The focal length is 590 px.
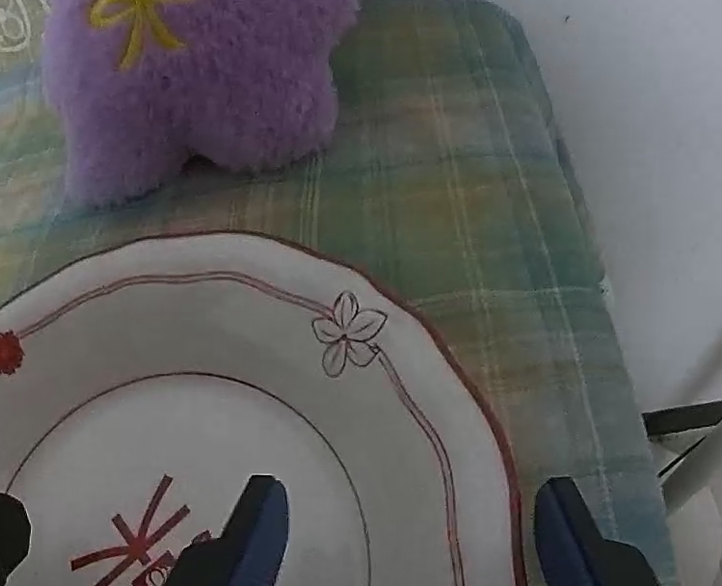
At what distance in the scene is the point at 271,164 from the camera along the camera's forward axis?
0.737 ft

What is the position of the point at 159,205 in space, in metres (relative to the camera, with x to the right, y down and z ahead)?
(-0.081, -0.036, 0.229)

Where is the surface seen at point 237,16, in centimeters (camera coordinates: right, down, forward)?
(-4.5, -9.9, 19.3)

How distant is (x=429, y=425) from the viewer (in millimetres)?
125

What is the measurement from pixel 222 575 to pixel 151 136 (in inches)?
6.90

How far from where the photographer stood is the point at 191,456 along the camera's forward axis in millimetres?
152

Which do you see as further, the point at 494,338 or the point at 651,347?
the point at 651,347

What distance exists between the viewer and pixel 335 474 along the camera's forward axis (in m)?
0.141

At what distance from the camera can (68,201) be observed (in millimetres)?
243

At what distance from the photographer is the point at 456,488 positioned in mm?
115

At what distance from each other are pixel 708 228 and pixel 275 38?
44.3cm

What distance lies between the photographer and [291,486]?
0.467 ft

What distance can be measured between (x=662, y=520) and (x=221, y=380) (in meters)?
0.126

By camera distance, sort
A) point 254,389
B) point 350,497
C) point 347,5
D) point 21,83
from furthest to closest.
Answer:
point 21,83 → point 347,5 → point 254,389 → point 350,497

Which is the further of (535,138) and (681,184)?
(681,184)

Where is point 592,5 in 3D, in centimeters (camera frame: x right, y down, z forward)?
(14.0, -18.4, 32.2)

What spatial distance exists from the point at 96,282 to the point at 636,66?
358mm

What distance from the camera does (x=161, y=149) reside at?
8.65 inches

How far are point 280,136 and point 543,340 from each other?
0.122m

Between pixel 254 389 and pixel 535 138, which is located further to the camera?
pixel 535 138

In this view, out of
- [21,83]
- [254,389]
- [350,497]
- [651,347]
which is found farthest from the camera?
[651,347]

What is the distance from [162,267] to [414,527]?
100mm

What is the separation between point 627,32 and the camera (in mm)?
334
